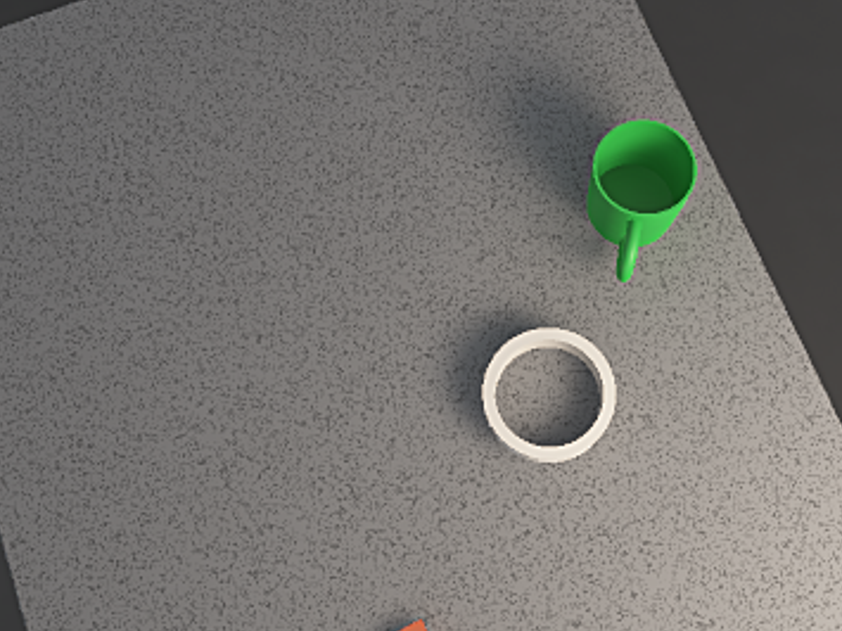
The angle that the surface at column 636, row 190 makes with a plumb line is 90 degrees.
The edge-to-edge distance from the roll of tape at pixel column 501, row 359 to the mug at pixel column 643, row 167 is 4.7 cm.
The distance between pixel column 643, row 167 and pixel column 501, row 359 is 18.9 cm.
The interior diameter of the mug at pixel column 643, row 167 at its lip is 6.7 cm.
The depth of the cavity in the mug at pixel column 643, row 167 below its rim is 6.5 cm.
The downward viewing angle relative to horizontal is 75 degrees.
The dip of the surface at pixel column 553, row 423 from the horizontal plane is 0 degrees.
